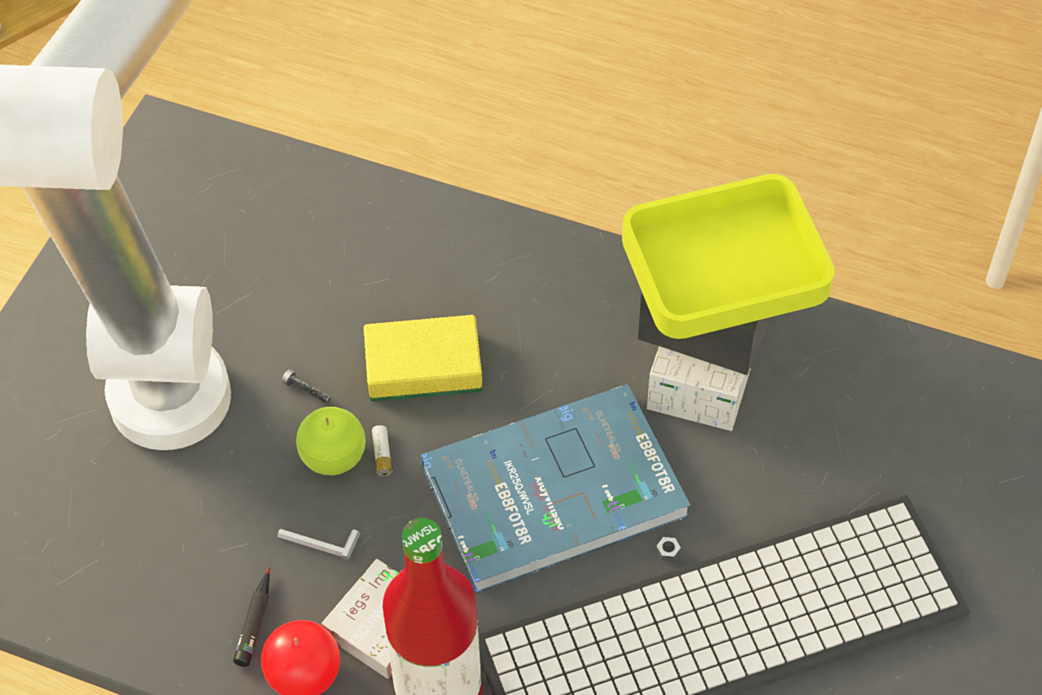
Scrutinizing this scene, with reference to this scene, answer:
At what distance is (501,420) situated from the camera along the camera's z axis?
1.842m

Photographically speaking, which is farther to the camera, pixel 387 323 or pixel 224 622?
pixel 387 323

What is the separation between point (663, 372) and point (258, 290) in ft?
1.434

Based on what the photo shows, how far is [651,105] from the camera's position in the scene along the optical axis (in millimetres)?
3073

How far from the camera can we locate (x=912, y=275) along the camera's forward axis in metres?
2.872

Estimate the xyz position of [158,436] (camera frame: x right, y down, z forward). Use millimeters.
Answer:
(-348, 85, 1801)

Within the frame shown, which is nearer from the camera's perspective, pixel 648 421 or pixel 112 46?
pixel 112 46

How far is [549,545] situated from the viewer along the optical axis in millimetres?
1738

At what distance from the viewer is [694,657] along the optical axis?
168.1cm

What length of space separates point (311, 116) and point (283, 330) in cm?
121.9

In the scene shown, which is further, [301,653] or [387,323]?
[387,323]

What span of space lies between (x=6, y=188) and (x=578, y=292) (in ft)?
4.555

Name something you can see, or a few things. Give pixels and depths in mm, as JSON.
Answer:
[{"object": "battery", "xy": [382, 451], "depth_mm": 1806}, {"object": "marker", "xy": [252, 622], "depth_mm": 1703}]

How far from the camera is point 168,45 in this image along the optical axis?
3.160 meters

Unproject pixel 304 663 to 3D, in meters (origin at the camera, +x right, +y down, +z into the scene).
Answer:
(-0.188, 0.275, 1.631)

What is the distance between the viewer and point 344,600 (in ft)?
5.589

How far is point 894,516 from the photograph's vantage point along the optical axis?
175.7cm

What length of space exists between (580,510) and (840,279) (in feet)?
4.000
